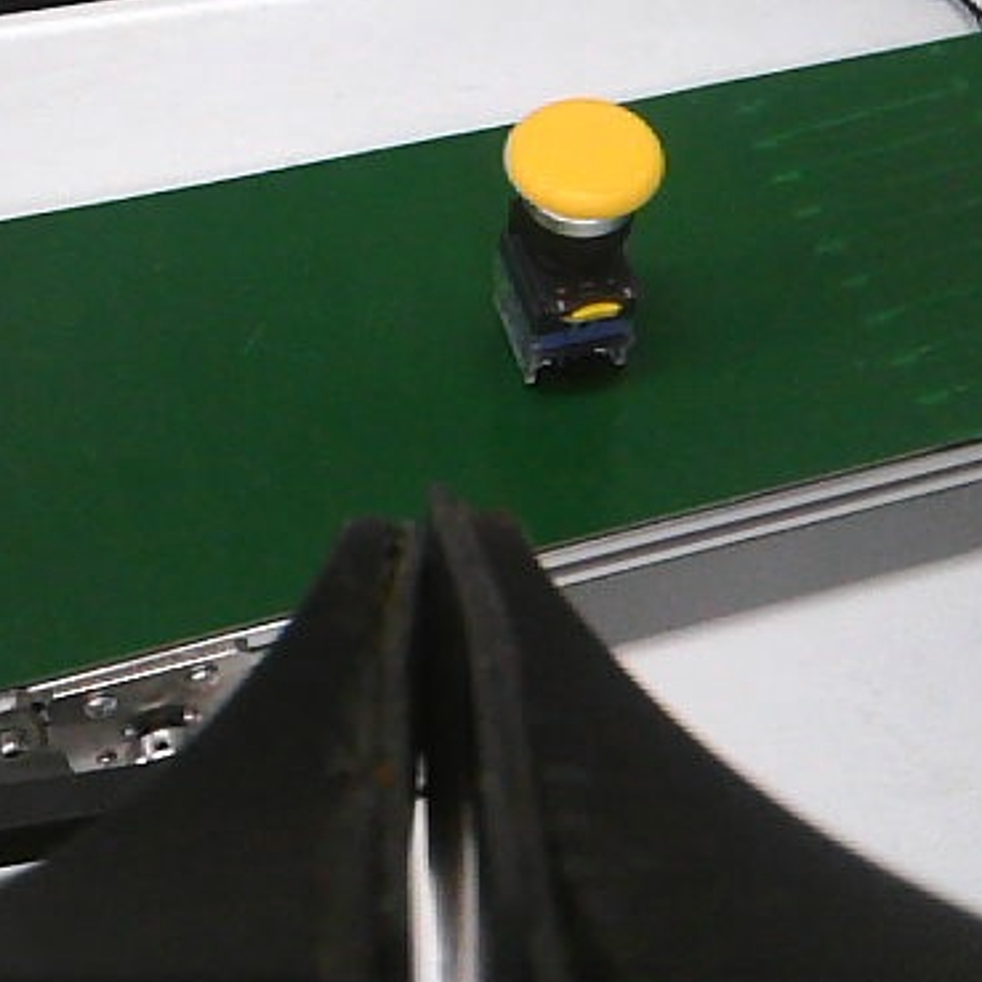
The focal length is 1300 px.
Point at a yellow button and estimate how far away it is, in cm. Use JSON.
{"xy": [584, 161], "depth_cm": 30.7}
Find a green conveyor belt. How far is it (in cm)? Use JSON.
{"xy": [46, 443], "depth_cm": 34.6}
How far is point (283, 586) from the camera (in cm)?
32.2
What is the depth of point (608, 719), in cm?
8.2
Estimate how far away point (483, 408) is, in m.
0.354
